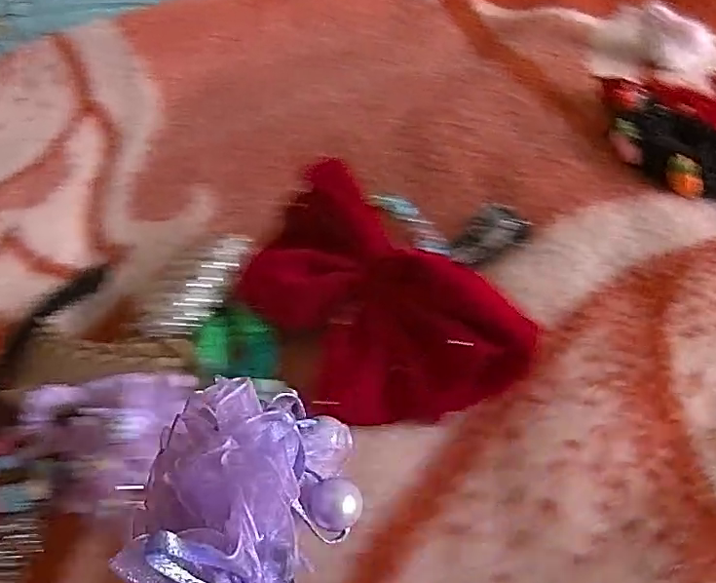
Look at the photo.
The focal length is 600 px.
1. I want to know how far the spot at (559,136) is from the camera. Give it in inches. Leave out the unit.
11.8
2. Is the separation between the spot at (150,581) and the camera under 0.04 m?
Nope.
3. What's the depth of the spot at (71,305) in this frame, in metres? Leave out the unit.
0.323
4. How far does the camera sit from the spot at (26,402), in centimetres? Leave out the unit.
21.4
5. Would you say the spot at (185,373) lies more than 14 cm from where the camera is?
Yep.
